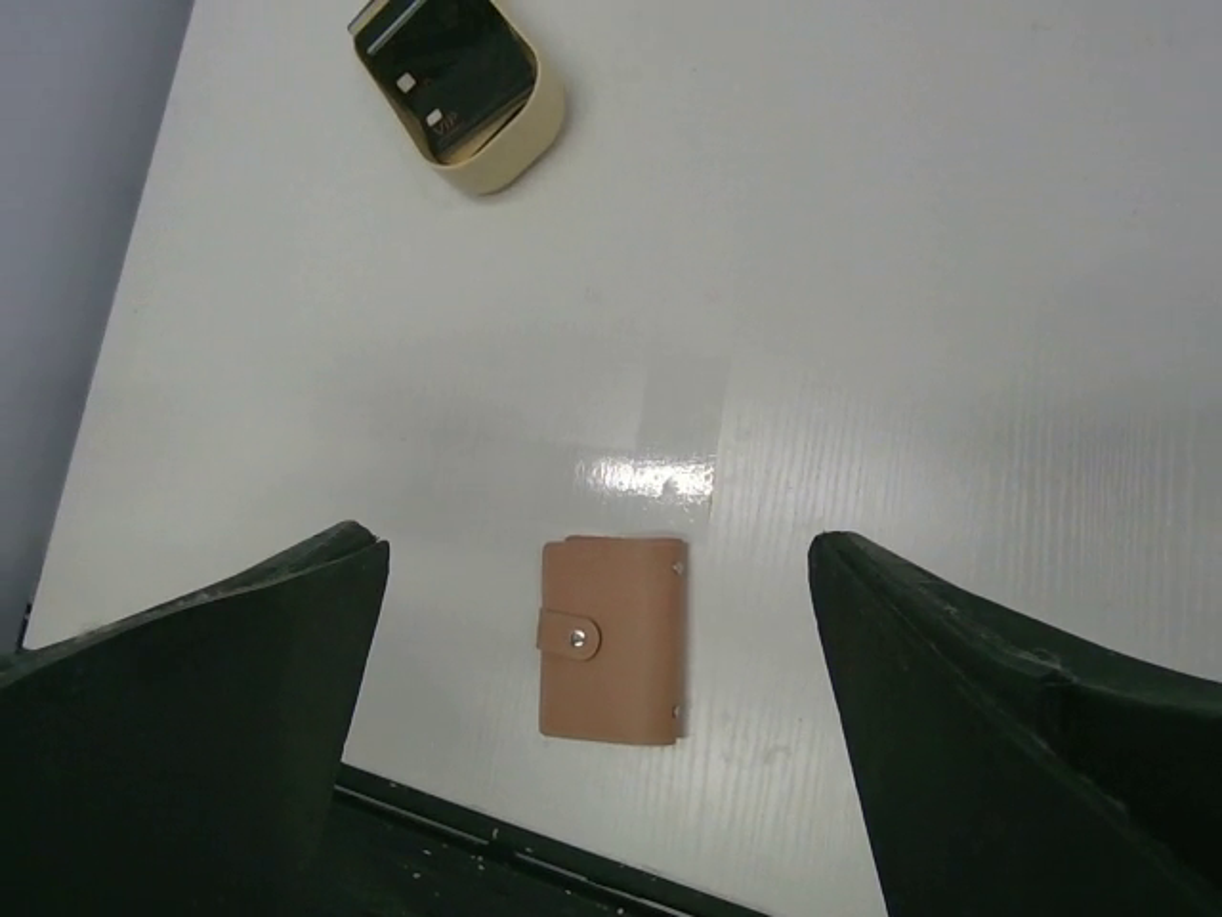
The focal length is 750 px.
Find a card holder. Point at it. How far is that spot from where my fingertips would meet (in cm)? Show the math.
Where the fingertips would meet: at (593, 547), depth ≈ 14.9 cm
Card holder: at (613, 619), depth ≈ 39.8 cm
Forward = object depth - fingertip depth = 39.8 - 14.9 = 24.9 cm
Right of the fingertips ≈ 0.7 cm
Down from the fingertips ≈ 7.0 cm
Distance = √(forward² + right² + down²) = √(24.9² + 0.7² + 7.0²) = 25.9 cm
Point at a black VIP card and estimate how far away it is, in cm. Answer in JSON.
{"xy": [447, 58], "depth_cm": 51.8}
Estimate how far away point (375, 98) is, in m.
0.58
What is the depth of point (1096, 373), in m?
0.34
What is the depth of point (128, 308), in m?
0.66
